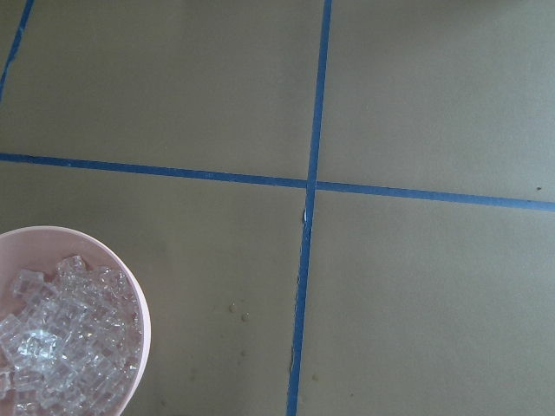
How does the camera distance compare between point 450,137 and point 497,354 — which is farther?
point 450,137

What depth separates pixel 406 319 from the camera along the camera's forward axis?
428 mm

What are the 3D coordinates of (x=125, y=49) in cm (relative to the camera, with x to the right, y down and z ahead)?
(-19.9, -20.4, 52.0)

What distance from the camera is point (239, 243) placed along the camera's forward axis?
452 mm

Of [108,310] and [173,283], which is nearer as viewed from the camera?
[108,310]

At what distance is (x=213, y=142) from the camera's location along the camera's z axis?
0.48 meters

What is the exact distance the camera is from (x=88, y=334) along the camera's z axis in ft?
1.26

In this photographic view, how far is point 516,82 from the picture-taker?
49.9 centimetres

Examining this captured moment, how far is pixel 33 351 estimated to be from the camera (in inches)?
14.20

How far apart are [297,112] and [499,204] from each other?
25.9 cm

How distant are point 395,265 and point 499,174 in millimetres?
167

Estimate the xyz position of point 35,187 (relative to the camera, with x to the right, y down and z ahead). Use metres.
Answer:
(-0.287, -0.023, 0.474)

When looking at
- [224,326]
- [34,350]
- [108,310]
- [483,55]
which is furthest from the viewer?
[483,55]

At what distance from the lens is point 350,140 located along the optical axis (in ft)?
1.58

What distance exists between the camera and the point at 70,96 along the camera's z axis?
504mm

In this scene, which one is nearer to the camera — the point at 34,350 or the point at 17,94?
the point at 34,350

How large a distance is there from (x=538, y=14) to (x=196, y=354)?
0.60m

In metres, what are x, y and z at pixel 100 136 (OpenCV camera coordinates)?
(-0.218, -0.086, 0.489)

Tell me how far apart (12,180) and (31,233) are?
5.94 inches

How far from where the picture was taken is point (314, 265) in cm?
44.5

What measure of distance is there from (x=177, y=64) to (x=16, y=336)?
35.4 centimetres

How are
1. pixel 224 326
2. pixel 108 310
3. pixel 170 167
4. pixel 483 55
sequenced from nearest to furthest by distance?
pixel 108 310 < pixel 224 326 < pixel 170 167 < pixel 483 55

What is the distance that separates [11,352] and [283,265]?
0.901ft
